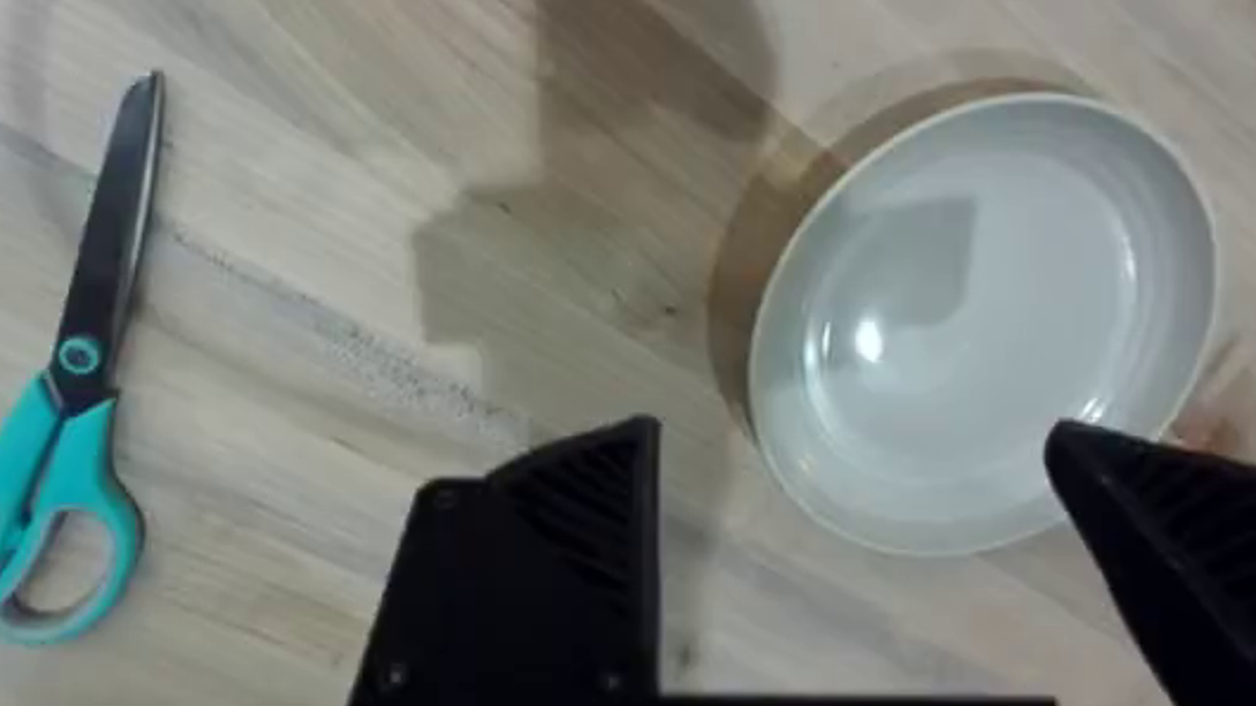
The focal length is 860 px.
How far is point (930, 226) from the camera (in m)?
0.310
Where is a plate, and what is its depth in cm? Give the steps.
Position in the image: (987, 318)
Opposite edges: (785, 490), (1172, 156)
Apparent span = sqrt((1172 - 785)^2 + (490 - 156)^2) = 511 px
Physical span ≈ 18.4 cm
Depth = focal length * physical span / apparent span = 860 * 18.4 / 511 = 31.0 cm
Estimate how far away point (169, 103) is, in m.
0.256
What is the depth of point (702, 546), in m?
0.355
